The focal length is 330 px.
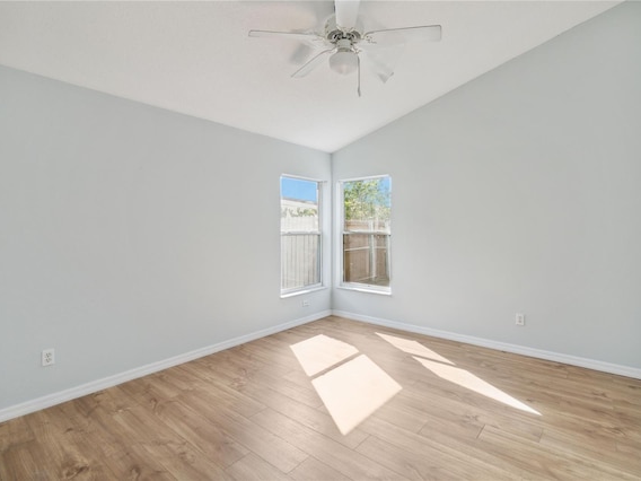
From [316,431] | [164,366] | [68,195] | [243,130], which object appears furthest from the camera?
[243,130]

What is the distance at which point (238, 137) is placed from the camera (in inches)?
148

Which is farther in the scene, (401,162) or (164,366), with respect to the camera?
(401,162)

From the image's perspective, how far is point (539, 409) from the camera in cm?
235

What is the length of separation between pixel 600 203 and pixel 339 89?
8.60ft

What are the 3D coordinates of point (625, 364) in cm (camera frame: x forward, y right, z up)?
(284, 267, -108)

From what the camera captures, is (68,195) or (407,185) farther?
(407,185)

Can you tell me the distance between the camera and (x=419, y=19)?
2553 millimetres

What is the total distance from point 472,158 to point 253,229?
2593 mm

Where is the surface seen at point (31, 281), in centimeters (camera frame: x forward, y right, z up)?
(246, -206, -29)

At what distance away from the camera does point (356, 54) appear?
2206mm

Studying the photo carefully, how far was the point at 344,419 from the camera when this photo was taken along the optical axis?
2.28 metres

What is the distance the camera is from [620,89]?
280 centimetres

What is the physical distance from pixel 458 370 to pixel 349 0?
296cm

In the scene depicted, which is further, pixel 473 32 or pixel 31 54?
pixel 473 32

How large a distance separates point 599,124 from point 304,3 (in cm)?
273

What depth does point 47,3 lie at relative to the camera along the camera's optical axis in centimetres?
190

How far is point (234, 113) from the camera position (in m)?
3.41

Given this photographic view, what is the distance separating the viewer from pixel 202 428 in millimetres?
2231

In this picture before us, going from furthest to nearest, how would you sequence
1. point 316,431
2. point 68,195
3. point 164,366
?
point 164,366
point 68,195
point 316,431

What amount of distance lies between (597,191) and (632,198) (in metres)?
0.25

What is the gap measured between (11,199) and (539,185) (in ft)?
14.3

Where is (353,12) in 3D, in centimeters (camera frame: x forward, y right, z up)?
(188, 19, 128)
